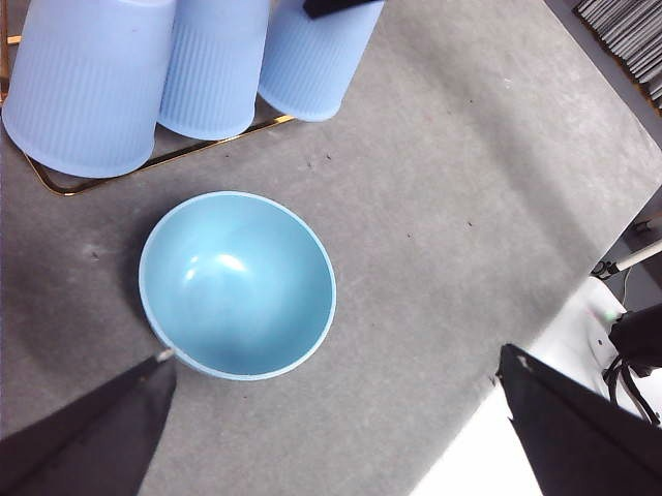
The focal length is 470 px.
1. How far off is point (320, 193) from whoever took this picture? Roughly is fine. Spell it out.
forty-one centimetres
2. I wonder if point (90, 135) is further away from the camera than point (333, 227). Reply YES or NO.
NO
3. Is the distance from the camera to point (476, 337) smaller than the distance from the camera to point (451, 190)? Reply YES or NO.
YES
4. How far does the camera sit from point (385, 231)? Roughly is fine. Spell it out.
forty-three centimetres
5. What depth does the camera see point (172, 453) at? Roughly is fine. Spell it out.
twenty-eight centimetres
